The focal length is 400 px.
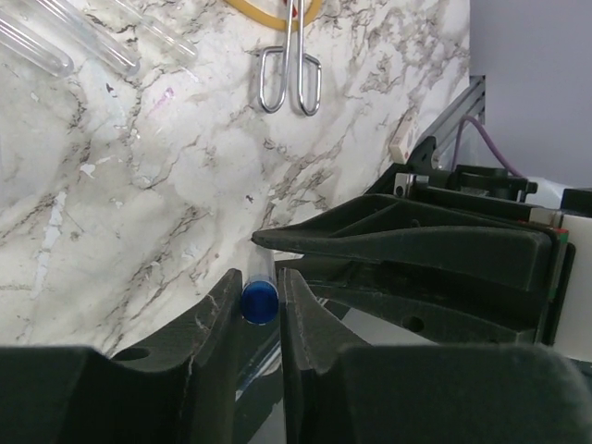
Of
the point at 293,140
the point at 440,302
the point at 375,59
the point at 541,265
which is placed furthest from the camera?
the point at 375,59

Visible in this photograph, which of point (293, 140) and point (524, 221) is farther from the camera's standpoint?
point (293, 140)

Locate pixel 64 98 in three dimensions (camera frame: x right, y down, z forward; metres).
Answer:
(-0.120, -0.064, 0.202)

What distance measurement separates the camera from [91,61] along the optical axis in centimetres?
20.9

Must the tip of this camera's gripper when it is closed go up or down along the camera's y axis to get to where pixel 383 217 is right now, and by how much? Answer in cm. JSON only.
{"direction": "up", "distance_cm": 2.3}

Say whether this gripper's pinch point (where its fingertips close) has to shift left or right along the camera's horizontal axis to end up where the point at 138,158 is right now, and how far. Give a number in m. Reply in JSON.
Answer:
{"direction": "left", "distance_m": 0.084}

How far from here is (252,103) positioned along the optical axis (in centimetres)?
30.6

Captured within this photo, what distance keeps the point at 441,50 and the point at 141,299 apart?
517 millimetres

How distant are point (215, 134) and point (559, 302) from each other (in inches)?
8.82

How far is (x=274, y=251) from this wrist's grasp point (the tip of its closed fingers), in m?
0.053

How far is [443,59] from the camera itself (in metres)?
0.573

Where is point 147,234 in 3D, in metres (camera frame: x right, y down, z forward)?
(-0.096, 0.008, 0.257)

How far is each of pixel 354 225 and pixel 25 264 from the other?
0.172 m

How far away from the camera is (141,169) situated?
24.4 cm

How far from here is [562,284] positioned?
0.162 meters

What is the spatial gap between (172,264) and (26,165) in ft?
0.365

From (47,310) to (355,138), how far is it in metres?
0.326

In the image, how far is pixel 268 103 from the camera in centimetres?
31.8

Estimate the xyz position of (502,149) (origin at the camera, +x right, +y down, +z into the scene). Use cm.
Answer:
(38.1, -13.4, 74.8)

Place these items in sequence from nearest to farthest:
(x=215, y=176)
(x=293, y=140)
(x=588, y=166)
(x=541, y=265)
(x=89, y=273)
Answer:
(x=541, y=265)
(x=89, y=273)
(x=215, y=176)
(x=293, y=140)
(x=588, y=166)

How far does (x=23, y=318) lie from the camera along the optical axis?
0.207 metres

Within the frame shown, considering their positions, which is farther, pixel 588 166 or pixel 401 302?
pixel 588 166

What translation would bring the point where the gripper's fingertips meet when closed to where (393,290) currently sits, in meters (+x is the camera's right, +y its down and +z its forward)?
(0.056, 0.011, 0.034)

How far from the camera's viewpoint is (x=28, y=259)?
20.3 cm

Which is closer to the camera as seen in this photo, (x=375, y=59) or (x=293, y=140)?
(x=293, y=140)

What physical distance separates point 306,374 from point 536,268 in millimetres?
140

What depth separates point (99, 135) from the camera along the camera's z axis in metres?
0.220
